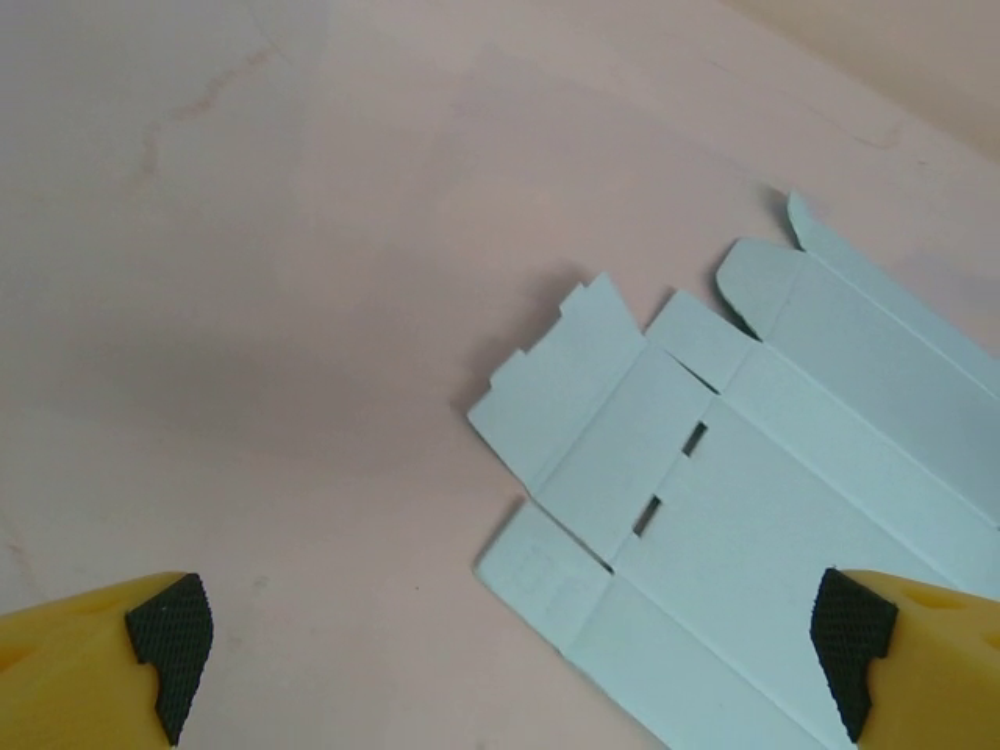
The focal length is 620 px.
left or right to line up w/ the paper box seen at (766, 485)?
Right.
